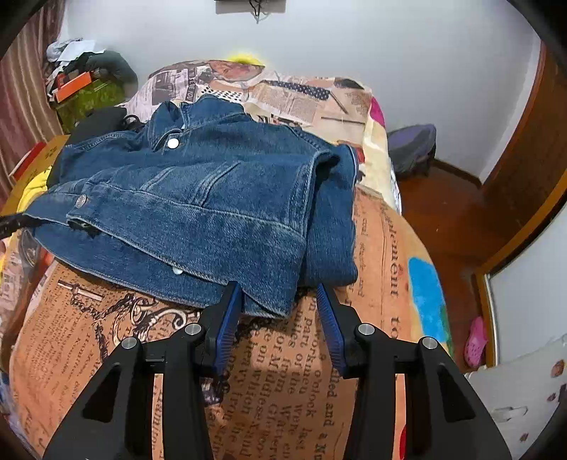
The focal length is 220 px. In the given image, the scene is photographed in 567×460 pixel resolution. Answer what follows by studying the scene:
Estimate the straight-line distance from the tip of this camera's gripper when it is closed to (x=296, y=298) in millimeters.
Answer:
28

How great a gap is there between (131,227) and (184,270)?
0.191 ft

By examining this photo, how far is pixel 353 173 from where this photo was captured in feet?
0.678

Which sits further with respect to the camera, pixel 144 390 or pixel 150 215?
pixel 150 215

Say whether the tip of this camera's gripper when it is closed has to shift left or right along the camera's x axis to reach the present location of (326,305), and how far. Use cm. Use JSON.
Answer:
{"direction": "right", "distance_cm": 2.2}

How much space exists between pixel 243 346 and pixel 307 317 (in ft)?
0.162

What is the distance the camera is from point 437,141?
3.974ft

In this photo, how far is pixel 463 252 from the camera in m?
0.910

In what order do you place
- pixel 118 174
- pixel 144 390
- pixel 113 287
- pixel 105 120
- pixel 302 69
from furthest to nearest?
pixel 302 69 > pixel 105 120 > pixel 118 174 > pixel 113 287 > pixel 144 390

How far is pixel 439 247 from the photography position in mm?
914

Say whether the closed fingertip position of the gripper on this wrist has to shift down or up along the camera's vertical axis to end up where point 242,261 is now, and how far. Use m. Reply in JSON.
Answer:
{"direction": "up", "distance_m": 0.021}

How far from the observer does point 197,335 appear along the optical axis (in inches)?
2.81

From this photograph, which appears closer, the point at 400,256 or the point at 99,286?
the point at 99,286

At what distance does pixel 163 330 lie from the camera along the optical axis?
0.116 meters

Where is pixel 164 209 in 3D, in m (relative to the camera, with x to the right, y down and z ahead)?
(-0.078, -0.018, 0.139)

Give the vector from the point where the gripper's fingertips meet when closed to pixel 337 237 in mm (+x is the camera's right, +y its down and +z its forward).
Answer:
(41, -35, 17)

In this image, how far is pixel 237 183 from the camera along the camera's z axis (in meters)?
0.144

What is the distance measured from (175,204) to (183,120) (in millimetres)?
224

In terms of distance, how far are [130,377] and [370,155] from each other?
55.7 centimetres

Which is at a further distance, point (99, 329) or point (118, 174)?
point (118, 174)

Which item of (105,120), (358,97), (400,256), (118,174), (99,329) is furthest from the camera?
(358,97)

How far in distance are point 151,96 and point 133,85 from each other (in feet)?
4.169

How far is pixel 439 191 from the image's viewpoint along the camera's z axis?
3.886 ft

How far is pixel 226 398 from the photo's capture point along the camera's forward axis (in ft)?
0.307

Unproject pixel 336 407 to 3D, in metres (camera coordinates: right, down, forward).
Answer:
(0.038, 0.110, 0.103)

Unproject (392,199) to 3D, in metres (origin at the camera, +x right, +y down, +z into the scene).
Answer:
(0.244, -0.074, 0.410)

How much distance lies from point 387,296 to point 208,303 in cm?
15.5
